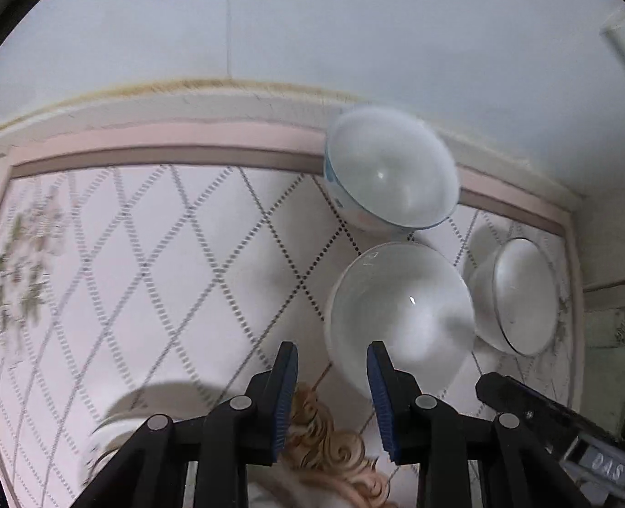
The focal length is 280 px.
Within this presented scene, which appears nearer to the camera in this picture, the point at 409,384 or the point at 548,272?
the point at 409,384

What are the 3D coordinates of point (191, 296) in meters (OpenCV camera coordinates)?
(-0.096, 0.032, 0.207)

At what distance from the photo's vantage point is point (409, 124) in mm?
224

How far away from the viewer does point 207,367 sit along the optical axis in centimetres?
19.5

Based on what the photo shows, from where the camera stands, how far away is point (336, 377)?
21.2 cm

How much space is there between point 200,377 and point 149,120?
0.25 meters

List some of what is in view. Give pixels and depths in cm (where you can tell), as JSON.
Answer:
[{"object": "tabletop", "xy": [155, 258], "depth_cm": 20.8}, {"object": "plain white bowl", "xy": [399, 313]}, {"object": "blue-patterned bowl", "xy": [390, 171], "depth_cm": 25.4}]

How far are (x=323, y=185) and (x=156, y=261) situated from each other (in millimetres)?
161

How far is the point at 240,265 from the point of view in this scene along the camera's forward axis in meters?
0.22

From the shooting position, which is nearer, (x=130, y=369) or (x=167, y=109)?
(x=130, y=369)

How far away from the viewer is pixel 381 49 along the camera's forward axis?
0.573ft

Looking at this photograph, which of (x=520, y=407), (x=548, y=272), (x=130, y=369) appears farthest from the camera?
(x=548, y=272)

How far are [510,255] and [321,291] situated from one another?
18.3cm

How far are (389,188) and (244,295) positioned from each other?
0.17 meters

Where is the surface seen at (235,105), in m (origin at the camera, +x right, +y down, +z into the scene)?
(-0.073, -0.139, 0.230)

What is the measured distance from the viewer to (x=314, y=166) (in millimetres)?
257

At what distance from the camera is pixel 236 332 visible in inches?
8.14

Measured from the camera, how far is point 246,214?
23.3cm
